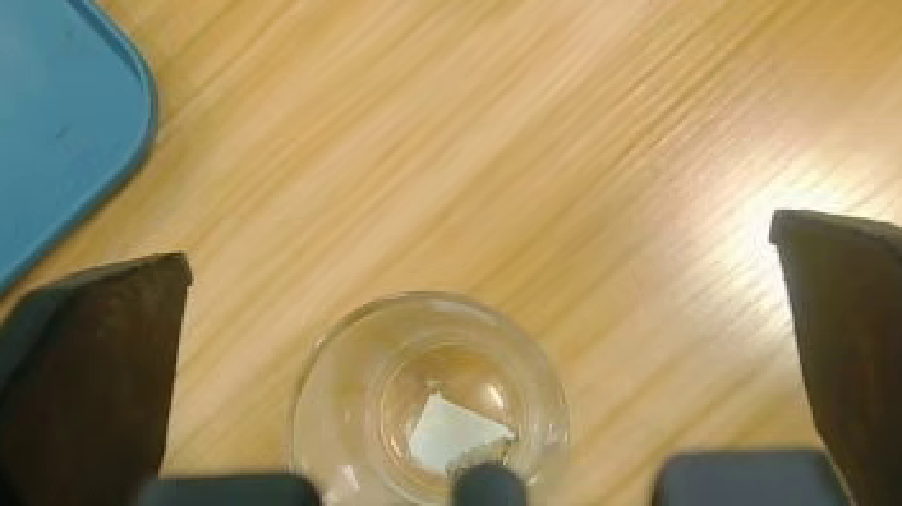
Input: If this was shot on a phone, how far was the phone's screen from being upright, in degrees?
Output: 80°
